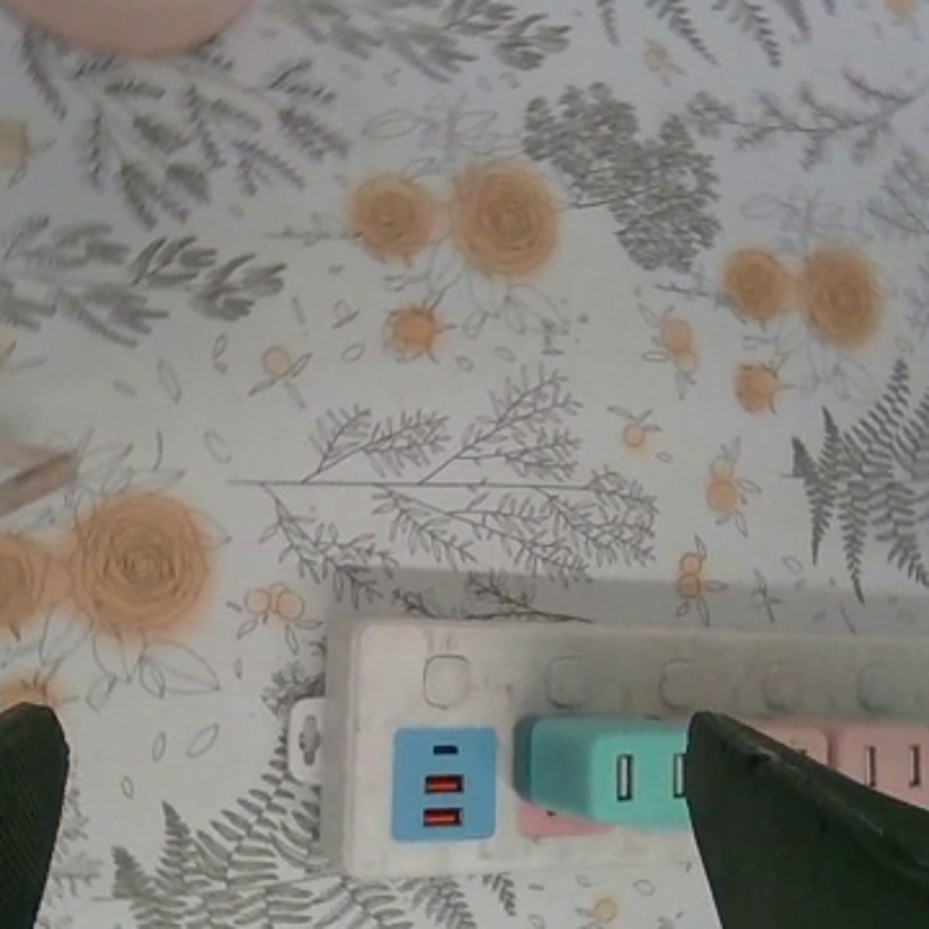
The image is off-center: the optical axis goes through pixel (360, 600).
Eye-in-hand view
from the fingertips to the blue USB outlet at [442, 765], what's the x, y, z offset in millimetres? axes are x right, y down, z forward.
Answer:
(23, 31, 156)
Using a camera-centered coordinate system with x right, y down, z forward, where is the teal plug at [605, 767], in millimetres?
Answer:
(65, 45, 271)
